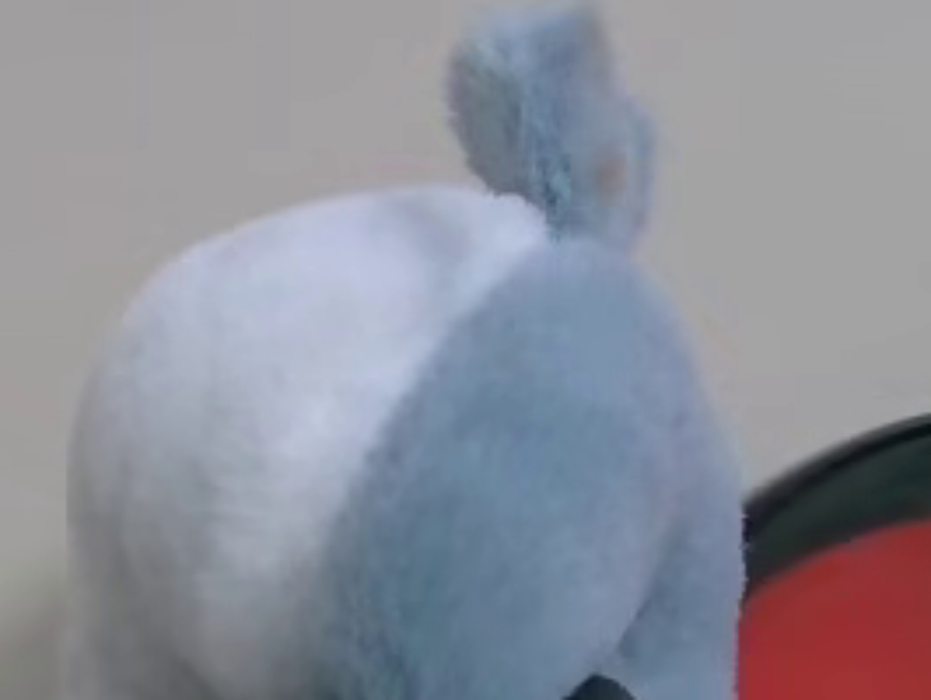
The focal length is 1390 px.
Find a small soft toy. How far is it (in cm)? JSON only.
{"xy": [404, 463], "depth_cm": 7.8}
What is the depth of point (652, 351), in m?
0.092
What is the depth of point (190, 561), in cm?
8.3
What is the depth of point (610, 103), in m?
0.105
